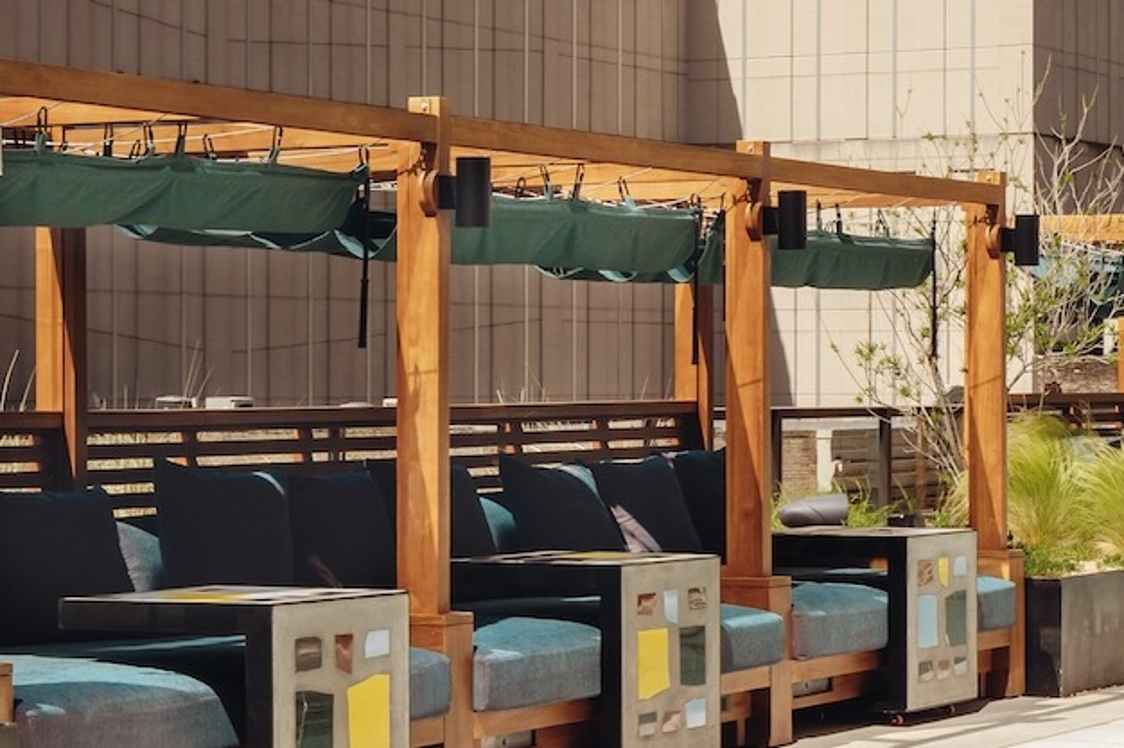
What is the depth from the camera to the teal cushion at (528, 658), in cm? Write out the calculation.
Edge pixels: (473, 663), (600, 663)
Physical size across the line of sight ≈ 36.1 cm
Apparent size = 600 − 473 = 127 px
Focal length ≈ 3120 px
Distance = focal length × physical size / apparent size = 3120 × 36.1 / 127 = 886.9 cm
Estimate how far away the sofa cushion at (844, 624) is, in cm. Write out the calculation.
Edge pixels: (790, 613), (887, 613)
Physical size across the line of sight ≈ 32.6 cm
Apparent size = 887 − 790 = 97 px
Distance = focal length × physical size / apparent size = 3120 × 32.6 / 97 = 1048.6 cm
